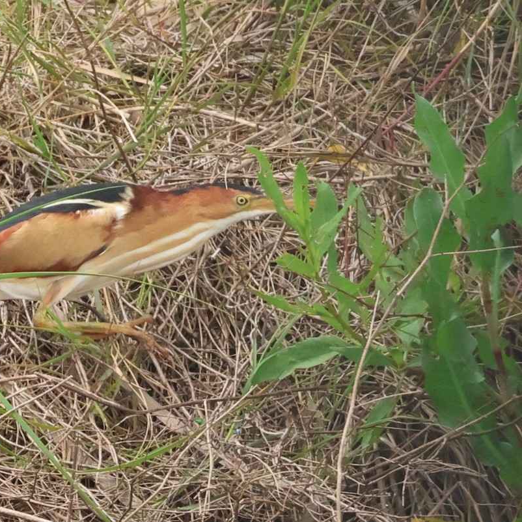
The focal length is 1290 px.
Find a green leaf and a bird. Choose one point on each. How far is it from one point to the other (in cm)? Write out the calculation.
Green leaf: pixel (308, 357), depth ≈ 86.6 cm
Bird: pixel (88, 248), depth ≈ 92.7 cm
Offset in the image plane ≈ 16.7 cm
Depth offset = 92.7 - 86.6 = 6.1 cm
Distance = √(offset in the image plane² + depth offset²) = √(16.7² + 6.1²) = 17.8 cm
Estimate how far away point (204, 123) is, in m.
1.16
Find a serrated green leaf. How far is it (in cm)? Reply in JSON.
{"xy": [442, 153], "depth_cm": 86.0}
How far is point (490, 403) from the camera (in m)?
0.85
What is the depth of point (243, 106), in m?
1.17
